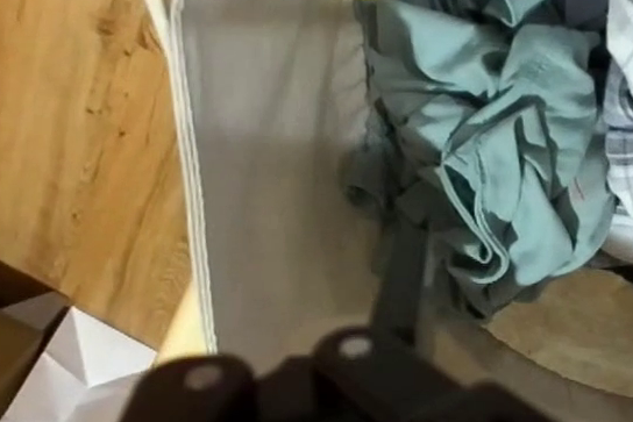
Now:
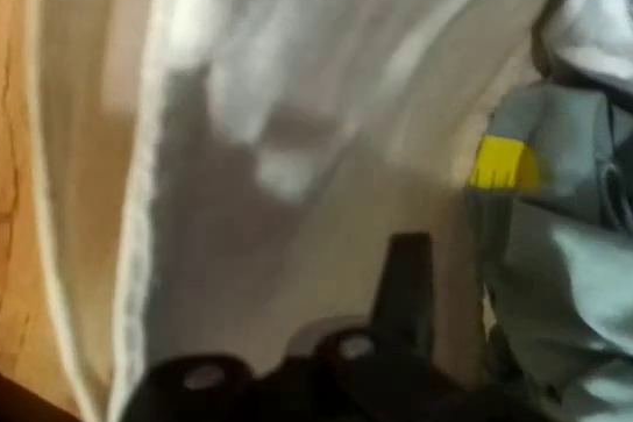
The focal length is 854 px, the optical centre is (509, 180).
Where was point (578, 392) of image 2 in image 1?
[418, 115]
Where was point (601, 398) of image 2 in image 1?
[430, 115]
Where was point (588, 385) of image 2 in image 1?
[423, 109]
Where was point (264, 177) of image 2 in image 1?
out of view
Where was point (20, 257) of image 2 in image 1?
out of view
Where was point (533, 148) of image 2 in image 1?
out of view
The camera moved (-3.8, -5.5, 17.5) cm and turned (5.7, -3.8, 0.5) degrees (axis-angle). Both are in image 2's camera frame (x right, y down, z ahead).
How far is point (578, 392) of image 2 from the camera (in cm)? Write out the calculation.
In image 1: (418, 115)
Lens distortion: small
With the camera's turn undone = (418, 115) rotated by (-5.7, 3.8, -0.5) degrees = (475, 201)
Shift in y = 201 - 392 = -191 px
Pixels from centre = 201 - 180 = 21 px
Depth = (focal length · move down - pixels from centre · move ahead) / shift = (854 · (-5.5) - 21 · 17.5) / (-191) = (-4697 - 367.5) / (-191) = -5064.5 / (-191) = 26.5 cm
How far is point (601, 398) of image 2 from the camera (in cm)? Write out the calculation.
In image 1: (430, 115)
Lens distortion: small
With the camera's turn undone = (430, 115) rotated by (-5.7, 3.8, -0.5) degrees = (487, 201)
Shift in y = 201 - 398 = -197 px
Pixels from centre = 201 - 180 = 21 px
Depth = (focal length · move down - pixels from centre · move ahead) / shift = (854 · (-5.5) - 21 · 17.5) / (-197) = (-4697 - 367.5) / (-197) = -5064.5 / (-197) = 25.7 cm
